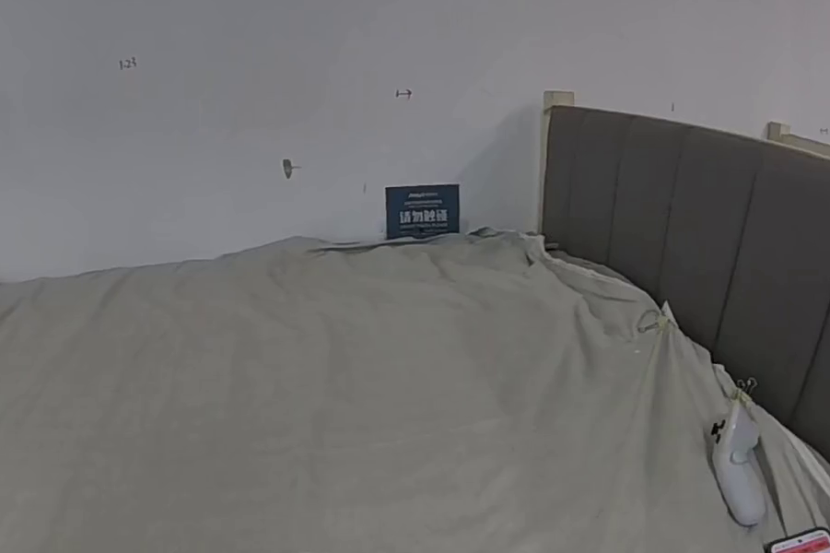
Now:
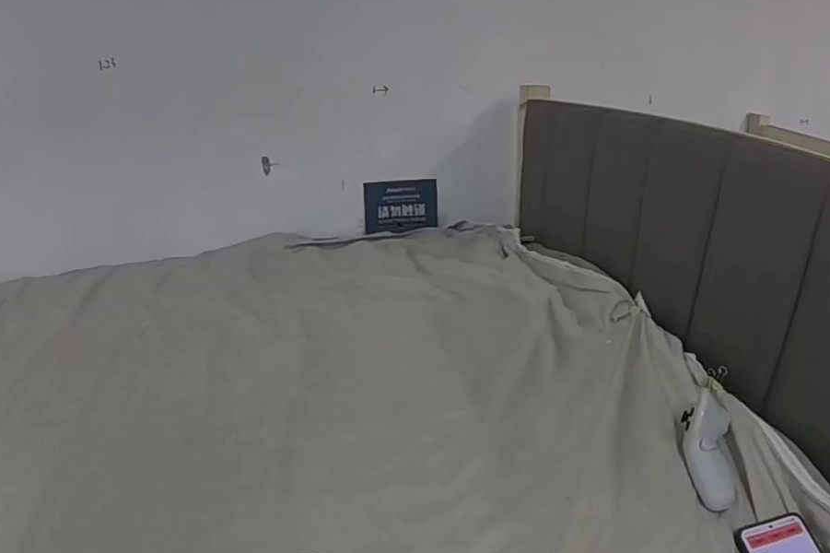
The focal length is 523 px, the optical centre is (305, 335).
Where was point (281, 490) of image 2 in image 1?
[308, 500]
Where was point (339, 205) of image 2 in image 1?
[361, 209]
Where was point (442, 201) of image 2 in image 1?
[464, 207]
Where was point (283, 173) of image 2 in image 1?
[304, 176]
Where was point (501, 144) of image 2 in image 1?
[524, 150]
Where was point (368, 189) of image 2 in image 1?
[391, 194]
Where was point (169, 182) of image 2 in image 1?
[189, 184]
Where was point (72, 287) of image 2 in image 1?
[90, 288]
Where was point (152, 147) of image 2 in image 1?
[172, 149]
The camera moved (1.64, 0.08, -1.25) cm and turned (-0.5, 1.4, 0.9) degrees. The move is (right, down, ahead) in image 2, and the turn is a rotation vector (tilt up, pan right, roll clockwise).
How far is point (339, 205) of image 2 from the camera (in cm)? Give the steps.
Match in image 1: (361, 209)
Lens distortion: small
Without the rotation = (361, 209) rotated by (0.5, -1.4, -0.9) degrees = (346, 204)
Parallax in x = 346 − 339 = 7 px, too small to triangulate
Depth ≈ 120.2 cm
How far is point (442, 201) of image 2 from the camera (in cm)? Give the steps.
Match in image 1: (464, 207)
Lens distortion: small
Without the rotation = (464, 207) rotated by (0.5, -1.4, -0.9) degrees = (448, 201)
Parallax in x = 448 − 442 = 6 px, too small to triangulate
Depth ≈ 120.7 cm
